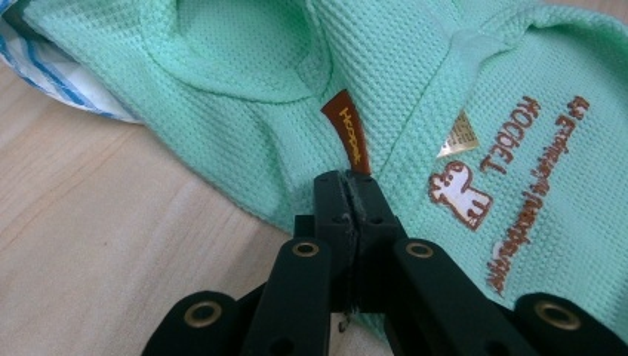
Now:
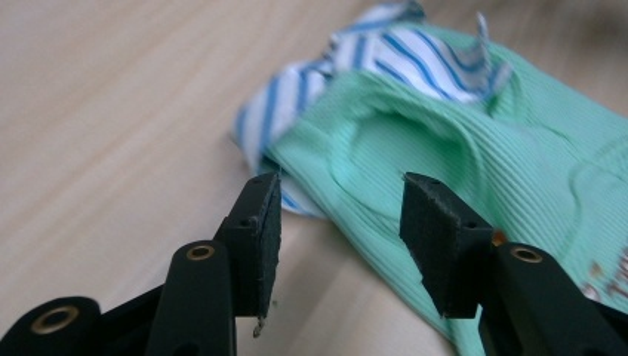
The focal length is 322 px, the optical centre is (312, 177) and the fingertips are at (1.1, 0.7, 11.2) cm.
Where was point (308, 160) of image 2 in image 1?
[113, 40]
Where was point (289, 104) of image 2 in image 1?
out of view
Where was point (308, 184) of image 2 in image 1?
[110, 75]
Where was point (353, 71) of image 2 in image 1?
out of view
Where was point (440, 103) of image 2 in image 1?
out of view
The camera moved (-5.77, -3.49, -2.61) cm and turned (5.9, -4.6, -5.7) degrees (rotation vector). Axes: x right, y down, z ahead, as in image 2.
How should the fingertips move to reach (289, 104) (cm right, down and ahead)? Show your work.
In image 1: out of view, so can't triangulate
Depth by eye ≈ 14.9 cm
Right of the camera = (x - centre x) * depth / focal length = (289 - 312) * 14.9 / 322 = -1.1 cm
Down from the camera = (y - centre y) * depth / focal length = (104 - 177) * 14.9 / 322 = -3.4 cm
From the fingertips = (right, down, depth) - fingertips = (-1.1, -3.4, 14.9) - (1.1, 0.7, 11.2) = (-2.2, -4.1, 3.7) cm
Would the fingertips close on that exact spot? no
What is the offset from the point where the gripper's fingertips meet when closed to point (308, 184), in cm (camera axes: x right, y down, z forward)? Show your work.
In image 1: (110, 75)
Lens distortion: small
With the camera's turn undone = (110, 75) rotated by (-5.9, 4.6, 5.7) degrees = (158, 97)
Shift in x = 158 - 308 = -150 px
Pixels from centre = 158 - 312 = -154 px
Depth = (focal length * move right - pixels from centre * move ahead) / shift = (322 * (-5.77) - (-154) * (-2.61)) / (-150) = (-1857.94 - 401.94) / (-150) = -2259.88 / (-150) = 15.1 cm
Right of the camera = (x - centre x) * depth / focal length = (308 - 312) * 15.1 / 322 = -0.2 cm
Down from the camera = (y - centre y) * depth / focal length = (184 - 177) * 15.1 / 322 = 0.3 cm
From the fingertips = (right, down, depth) - fingertips = (-0.2, 0.3, 15.1) - (1.1, 0.7, 11.2) = (-1.3, -0.4, 3.9) cm
Would the fingertips close on that exact spot? no
